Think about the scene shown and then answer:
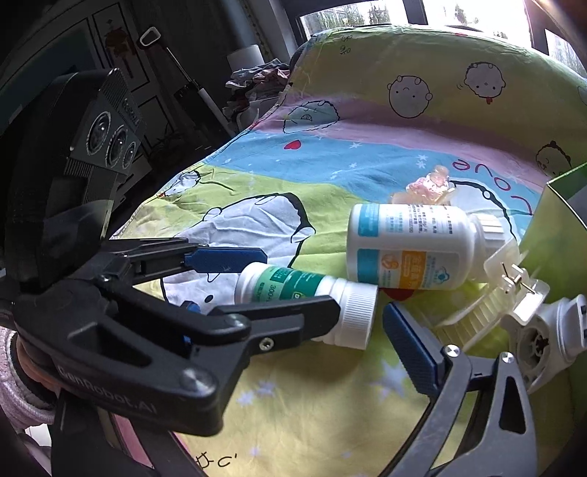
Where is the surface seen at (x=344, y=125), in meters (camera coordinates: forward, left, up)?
(0.332, -0.082, 0.189)

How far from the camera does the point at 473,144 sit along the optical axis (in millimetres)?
216

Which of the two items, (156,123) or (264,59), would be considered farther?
(156,123)

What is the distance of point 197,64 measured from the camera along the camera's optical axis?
90.0 centimetres

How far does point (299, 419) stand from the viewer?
0.312 feet

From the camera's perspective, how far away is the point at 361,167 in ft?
0.764

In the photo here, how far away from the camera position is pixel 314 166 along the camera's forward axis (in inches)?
10.50

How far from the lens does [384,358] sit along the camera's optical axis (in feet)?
0.352

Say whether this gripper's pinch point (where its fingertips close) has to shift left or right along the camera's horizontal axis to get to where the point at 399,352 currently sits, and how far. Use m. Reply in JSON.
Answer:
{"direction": "right", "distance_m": 0.046}

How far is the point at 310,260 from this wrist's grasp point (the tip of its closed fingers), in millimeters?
49

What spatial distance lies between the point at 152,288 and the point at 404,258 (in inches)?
9.05

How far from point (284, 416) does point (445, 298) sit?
0.120 m

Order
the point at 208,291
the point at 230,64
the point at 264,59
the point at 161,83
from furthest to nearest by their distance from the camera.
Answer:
1. the point at 161,83
2. the point at 264,59
3. the point at 230,64
4. the point at 208,291

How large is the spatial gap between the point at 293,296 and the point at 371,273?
0.144 feet

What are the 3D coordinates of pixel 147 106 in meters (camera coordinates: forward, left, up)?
(1.532, 1.409, 1.279)

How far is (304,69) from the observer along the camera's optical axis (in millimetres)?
382

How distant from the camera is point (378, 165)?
224mm

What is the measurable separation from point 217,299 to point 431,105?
1.301 ft

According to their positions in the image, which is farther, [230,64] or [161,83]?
[161,83]

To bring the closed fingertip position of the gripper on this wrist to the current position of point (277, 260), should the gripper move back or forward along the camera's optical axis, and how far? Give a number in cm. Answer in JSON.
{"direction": "forward", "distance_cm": 5.2}

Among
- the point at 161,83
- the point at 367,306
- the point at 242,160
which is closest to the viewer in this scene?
the point at 367,306

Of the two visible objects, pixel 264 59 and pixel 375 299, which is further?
pixel 264 59

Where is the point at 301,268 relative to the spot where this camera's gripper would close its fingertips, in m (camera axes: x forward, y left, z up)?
(0.041, -0.004, 0.015)

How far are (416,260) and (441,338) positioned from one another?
5.1 cm

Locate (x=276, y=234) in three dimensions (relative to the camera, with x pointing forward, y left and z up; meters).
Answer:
(0.202, 0.016, 0.005)

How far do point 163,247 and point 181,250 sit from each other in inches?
0.50

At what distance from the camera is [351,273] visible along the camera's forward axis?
0.125m
